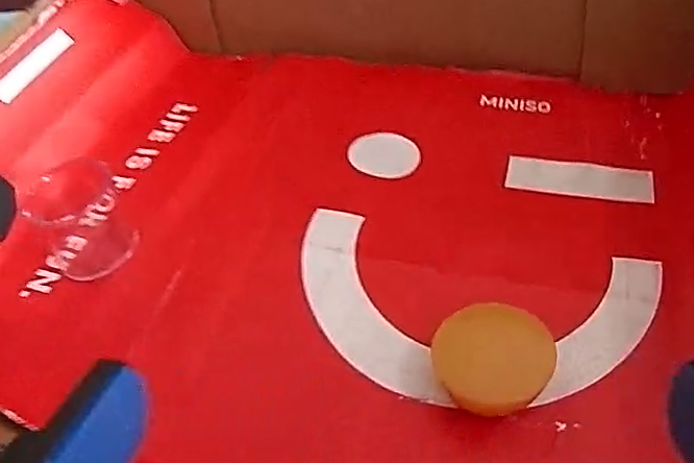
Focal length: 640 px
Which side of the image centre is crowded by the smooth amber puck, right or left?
right
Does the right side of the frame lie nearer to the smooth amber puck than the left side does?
yes
